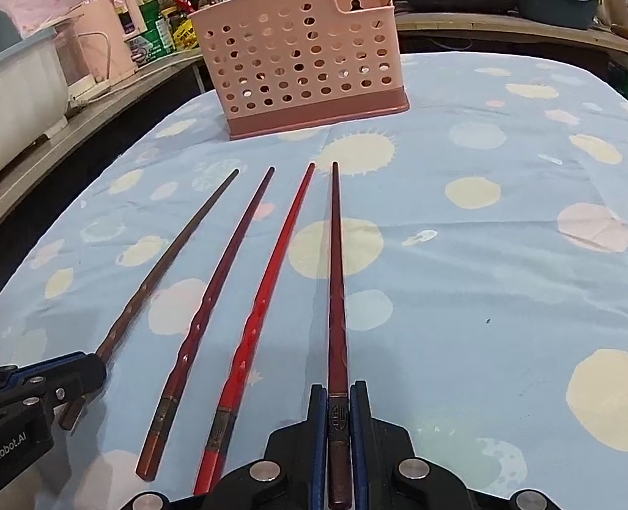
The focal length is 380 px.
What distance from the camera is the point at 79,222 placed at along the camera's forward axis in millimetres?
342

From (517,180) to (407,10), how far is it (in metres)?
0.857

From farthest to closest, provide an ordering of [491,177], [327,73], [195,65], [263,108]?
1. [195,65]
2. [263,108]
3. [327,73]
4. [491,177]

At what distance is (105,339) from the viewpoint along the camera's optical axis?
0.195 metres

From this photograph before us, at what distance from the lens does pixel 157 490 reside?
12.4 cm

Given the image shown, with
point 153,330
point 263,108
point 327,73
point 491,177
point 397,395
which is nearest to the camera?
point 397,395

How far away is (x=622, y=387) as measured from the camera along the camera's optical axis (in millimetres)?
107

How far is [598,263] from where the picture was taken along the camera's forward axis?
0.507 feet

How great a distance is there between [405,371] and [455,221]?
0.099 meters

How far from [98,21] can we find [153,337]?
851 mm

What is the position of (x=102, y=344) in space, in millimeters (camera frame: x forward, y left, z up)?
(192, 124, -48)

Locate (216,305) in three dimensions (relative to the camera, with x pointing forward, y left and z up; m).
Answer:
(0.196, 0.052, -0.026)

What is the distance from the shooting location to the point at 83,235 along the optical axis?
31.6cm

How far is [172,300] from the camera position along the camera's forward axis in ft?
0.689

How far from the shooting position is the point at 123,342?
0.639 feet

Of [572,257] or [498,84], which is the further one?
[498,84]

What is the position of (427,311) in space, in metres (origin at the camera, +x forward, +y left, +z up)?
(0.162, -0.050, -0.025)

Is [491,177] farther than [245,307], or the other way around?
[491,177]

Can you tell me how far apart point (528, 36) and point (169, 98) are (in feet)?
2.607

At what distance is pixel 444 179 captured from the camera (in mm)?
235

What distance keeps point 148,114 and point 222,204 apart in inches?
23.90

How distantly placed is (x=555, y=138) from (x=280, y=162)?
0.226m

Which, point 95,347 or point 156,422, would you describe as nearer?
point 156,422
